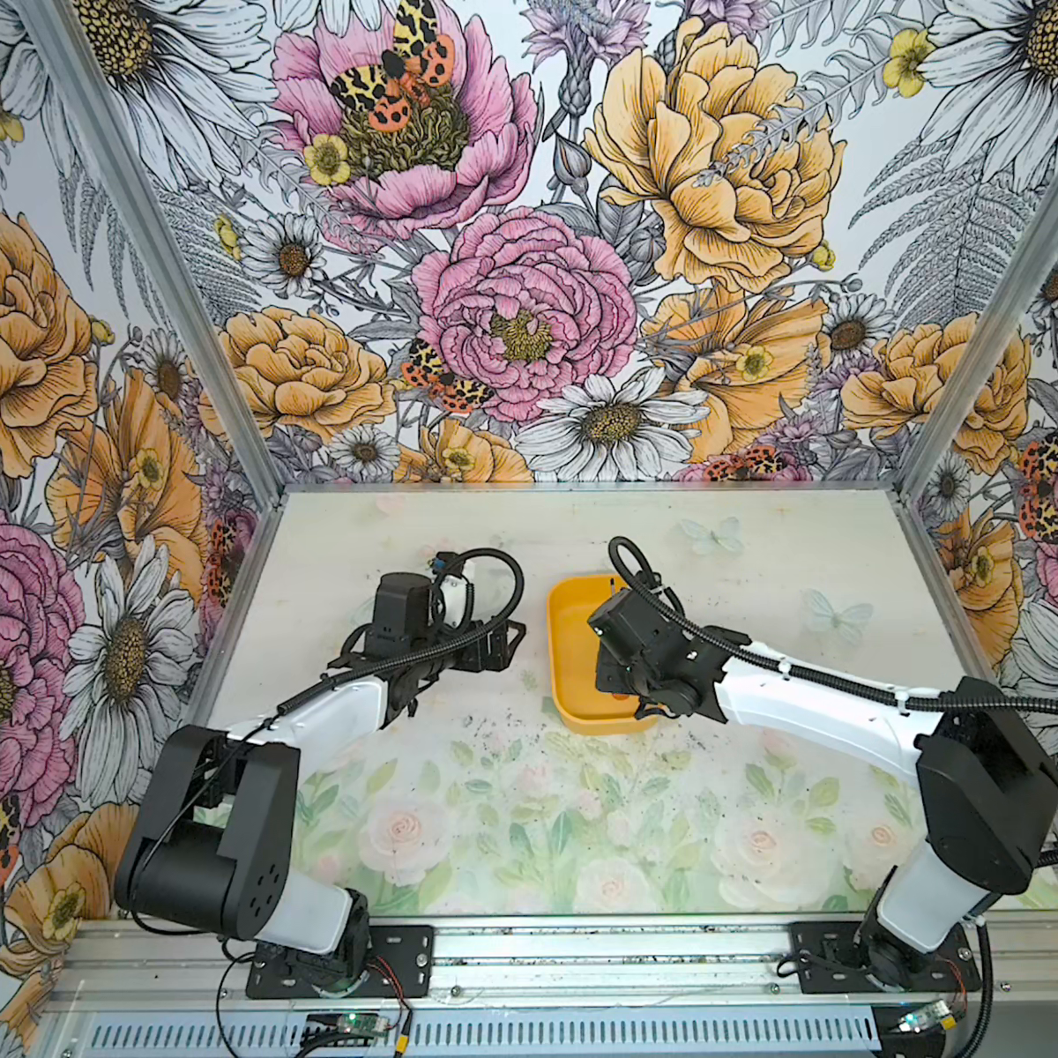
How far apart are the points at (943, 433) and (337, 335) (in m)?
1.03
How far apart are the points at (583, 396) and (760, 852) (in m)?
0.73
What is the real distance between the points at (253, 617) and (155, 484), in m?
0.25
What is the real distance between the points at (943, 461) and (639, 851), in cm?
85.6
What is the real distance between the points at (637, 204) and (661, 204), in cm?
3.2
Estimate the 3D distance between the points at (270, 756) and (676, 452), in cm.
92.3
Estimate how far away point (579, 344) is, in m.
1.06
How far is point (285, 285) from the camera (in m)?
0.98
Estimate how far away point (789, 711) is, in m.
0.56
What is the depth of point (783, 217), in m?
0.91
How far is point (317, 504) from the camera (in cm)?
123.9
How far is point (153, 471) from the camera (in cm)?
92.4
